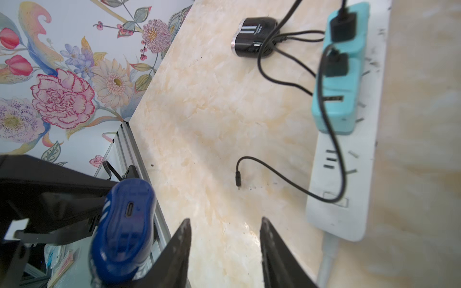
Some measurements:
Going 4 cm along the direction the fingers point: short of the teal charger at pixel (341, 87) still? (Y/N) Y
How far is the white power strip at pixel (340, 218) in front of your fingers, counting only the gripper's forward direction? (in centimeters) 2.4 cm
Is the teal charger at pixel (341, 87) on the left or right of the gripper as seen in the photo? right
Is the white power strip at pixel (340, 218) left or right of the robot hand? right
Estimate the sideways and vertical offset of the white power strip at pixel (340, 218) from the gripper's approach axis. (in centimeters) 8.9 cm to the right, 2.0 cm down
